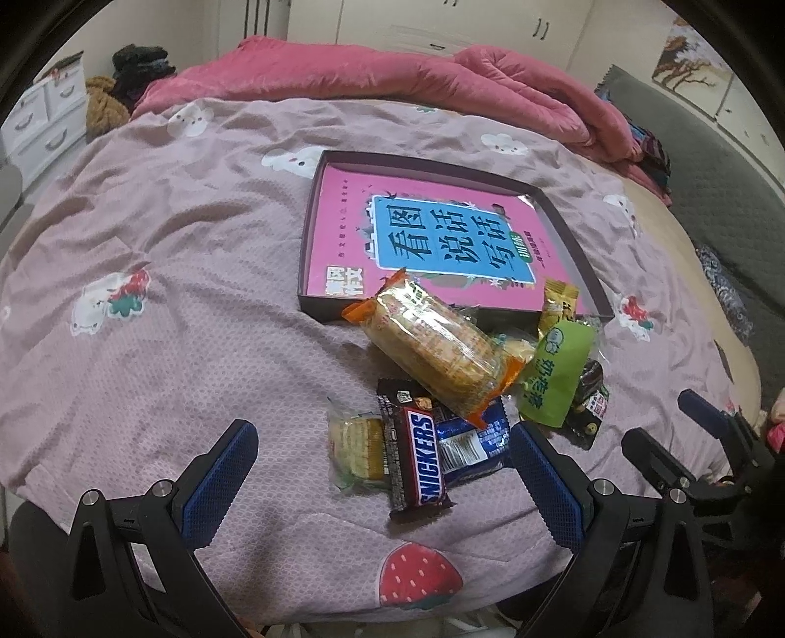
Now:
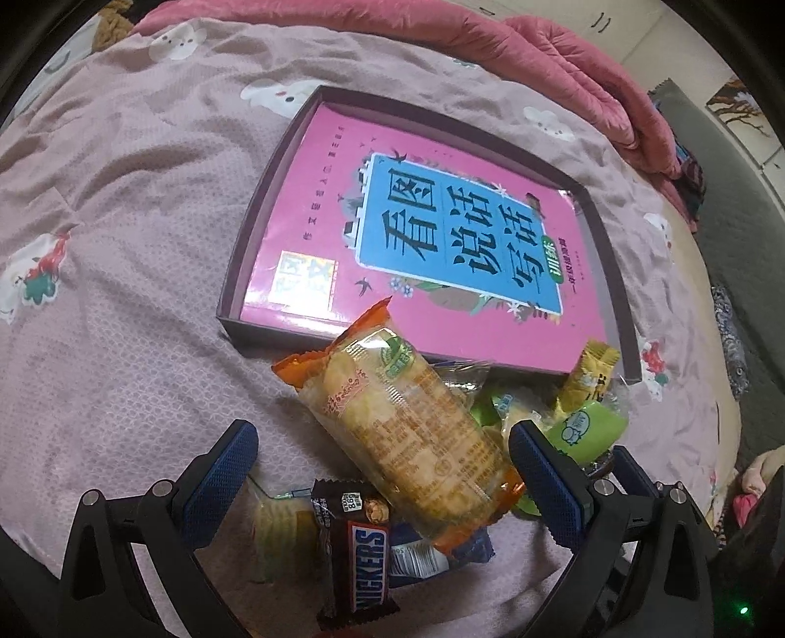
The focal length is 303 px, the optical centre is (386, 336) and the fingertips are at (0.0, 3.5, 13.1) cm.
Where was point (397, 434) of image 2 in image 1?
[425, 331]
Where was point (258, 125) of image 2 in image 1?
[287, 184]
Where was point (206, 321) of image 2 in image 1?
[287, 304]
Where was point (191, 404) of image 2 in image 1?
[281, 358]
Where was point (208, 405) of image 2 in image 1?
[294, 356]
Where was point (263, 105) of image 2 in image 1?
[285, 169]
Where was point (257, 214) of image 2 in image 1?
[307, 241]
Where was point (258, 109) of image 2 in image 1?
[282, 172]
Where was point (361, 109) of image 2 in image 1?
[356, 164]
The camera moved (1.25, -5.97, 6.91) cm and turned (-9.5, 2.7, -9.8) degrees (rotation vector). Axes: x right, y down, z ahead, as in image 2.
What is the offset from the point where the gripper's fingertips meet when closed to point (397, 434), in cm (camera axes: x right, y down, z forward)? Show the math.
Same point in image 1: (425, 331)
Lens distortion: small
With the camera's turn undone = (425, 331) rotated by (9.5, -2.7, 9.8) degrees = (416, 286)
Shift in y = 286 − 434 = -148 px
Pixels from centre = 286 − 336 = -50 px
Depth = (focal length × move down − pixels from centre × move ahead) ÷ shift = (303 × (-5.97) − (-50) × 6.91) ÷ (-148) = (-1808.91 − (-345.5)) ÷ (-148) = -1463.41 ÷ (-148) = 9.9 cm
Right of the camera = (x − centre x) × depth ÷ focal length = (397 − 386) × 9.9 ÷ 303 = 0.4 cm
Down from the camera = (y − centre y) × depth ÷ focal length = (434 − 336) × 9.9 ÷ 303 = 3.2 cm
Offset = (right, down, depth) − fingertips = (0.4, 3.2, 9.9) − (0.0, 3.5, 13.1) = (0.4, -0.3, -3.2) cm
Would closing now pinch that exact spot? maybe
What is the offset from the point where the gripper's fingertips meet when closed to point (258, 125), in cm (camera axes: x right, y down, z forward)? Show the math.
Same point in image 1: (287, 184)
Lens distortion: too large to triangulate
Depth ≈ 17.1 cm
Right of the camera ≈ -9.6 cm
Down from the camera ≈ -15.8 cm
Offset = (right, down, depth) − fingertips = (-9.6, -15.8, 17.1) − (0.0, 3.5, 13.1) = (-9.6, -19.3, 4.0) cm
Would closing now pinch that exact spot? no
